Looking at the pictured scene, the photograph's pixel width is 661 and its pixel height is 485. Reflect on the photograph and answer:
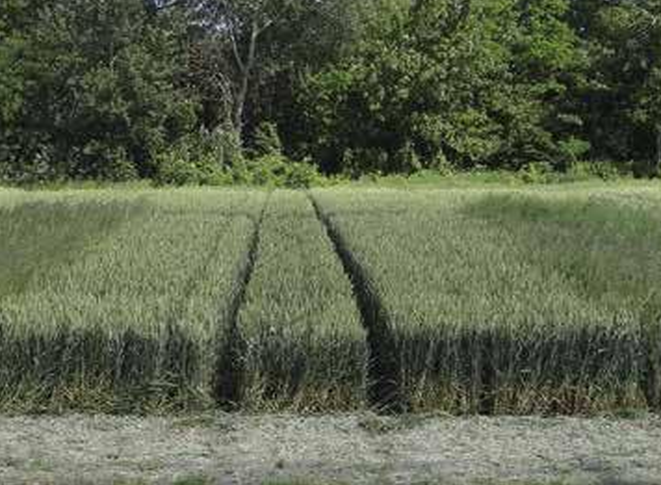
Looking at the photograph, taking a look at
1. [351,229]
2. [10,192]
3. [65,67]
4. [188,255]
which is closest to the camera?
[188,255]

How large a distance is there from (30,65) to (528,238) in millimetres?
29585

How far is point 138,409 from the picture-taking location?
8938 millimetres

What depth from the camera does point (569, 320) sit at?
9.20 meters

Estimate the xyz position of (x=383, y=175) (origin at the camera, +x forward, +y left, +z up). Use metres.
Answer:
(42.76, -2.01, 2.55)

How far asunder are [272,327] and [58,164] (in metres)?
33.6

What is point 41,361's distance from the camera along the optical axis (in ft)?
29.9

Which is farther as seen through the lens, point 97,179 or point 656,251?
point 97,179

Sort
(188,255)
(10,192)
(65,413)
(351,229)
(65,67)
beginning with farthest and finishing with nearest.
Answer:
(65,67), (10,192), (351,229), (188,255), (65,413)

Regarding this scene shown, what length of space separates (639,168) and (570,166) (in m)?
2.66

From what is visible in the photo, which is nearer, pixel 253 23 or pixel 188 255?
pixel 188 255

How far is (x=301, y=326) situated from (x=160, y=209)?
15766 mm

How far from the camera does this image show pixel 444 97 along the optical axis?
42.6 meters

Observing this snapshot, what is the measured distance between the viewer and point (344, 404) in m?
9.16

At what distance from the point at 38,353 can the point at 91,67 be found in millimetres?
32846

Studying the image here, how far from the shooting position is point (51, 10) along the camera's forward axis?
137 feet

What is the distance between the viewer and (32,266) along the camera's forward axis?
43.3 ft

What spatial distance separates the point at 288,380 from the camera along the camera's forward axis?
918 cm

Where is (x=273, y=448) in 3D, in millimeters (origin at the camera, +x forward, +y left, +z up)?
(7898, 403, -1467)

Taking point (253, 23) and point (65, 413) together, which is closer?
point (65, 413)

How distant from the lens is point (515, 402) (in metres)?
9.19

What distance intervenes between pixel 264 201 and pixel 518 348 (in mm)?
19382

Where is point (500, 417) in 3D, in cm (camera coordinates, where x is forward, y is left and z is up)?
(901, -136, -140)
